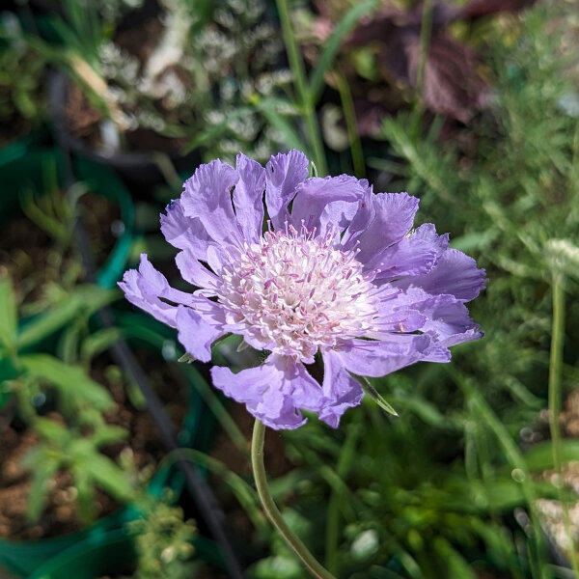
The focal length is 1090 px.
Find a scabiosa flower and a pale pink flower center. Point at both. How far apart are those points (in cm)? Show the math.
Scabiosa flower: pixel (305, 284), depth ≈ 19.7 cm
Pale pink flower center: pixel (298, 292), depth ≈ 19.7 cm
Difference in the image plane ≈ 0.2 cm
Depth difference = 19.7 - 19.7 = 0.0 cm
Total distance = sqrt(difference in the image plane^2 + depth difference^2) = sqrt(0.2^2 + 0.0^2) = 0.2 cm
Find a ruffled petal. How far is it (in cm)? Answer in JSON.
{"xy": [272, 391], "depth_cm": 18.0}
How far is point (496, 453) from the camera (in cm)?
26.4
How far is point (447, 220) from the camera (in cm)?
27.8
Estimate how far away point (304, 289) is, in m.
0.20
